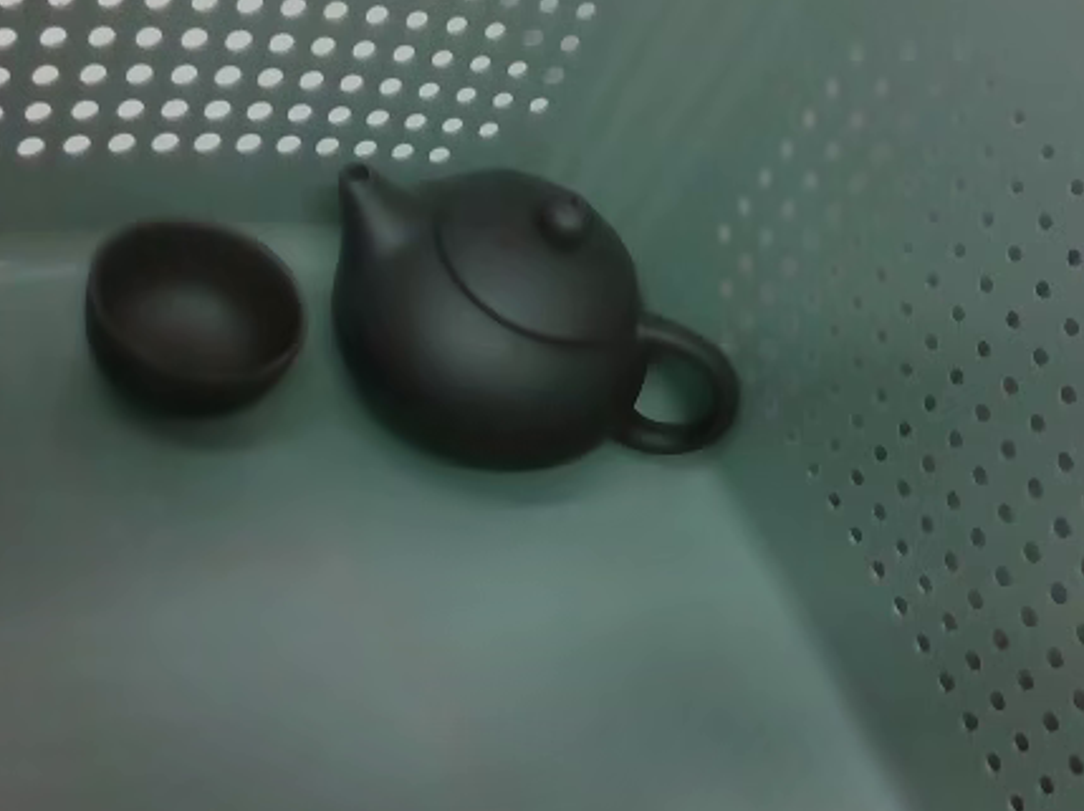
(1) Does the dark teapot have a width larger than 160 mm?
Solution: no
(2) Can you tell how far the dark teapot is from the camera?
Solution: about 348 mm
